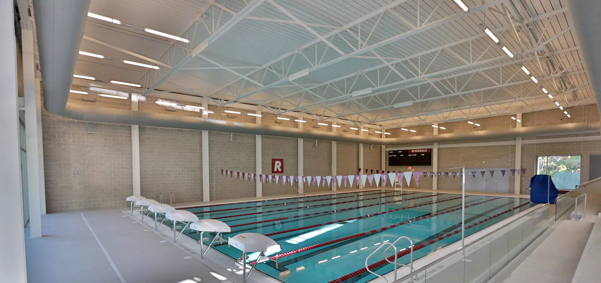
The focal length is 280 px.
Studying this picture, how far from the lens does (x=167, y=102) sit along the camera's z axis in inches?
482

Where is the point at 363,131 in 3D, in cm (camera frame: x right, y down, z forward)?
(471, -72, 2109)

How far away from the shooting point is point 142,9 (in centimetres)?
609

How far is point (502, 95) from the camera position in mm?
13094

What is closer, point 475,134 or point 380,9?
point 380,9

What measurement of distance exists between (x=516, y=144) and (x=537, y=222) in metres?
11.3

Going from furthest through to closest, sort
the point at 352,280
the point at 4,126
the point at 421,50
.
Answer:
the point at 421,50 → the point at 352,280 → the point at 4,126

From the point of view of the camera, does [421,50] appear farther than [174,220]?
Yes

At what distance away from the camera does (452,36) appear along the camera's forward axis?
728cm

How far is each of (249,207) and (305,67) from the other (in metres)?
6.09

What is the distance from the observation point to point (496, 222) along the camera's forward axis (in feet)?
29.3

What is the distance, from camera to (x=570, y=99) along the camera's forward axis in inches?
519

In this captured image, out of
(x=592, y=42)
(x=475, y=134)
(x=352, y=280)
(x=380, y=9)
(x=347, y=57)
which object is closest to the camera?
(x=592, y=42)

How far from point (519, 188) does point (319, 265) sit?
1563 cm

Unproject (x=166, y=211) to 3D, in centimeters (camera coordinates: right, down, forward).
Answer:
(-313, 162, 652)

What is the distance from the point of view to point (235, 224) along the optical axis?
28.4 ft

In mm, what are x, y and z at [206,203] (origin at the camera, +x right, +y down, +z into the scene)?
(-4075, 2673, 12086)

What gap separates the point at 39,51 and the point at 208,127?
7.30 metres

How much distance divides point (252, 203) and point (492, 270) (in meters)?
9.67

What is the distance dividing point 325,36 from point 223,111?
8.57m

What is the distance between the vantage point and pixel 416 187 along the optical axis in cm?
2041

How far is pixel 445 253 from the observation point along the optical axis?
5656 millimetres
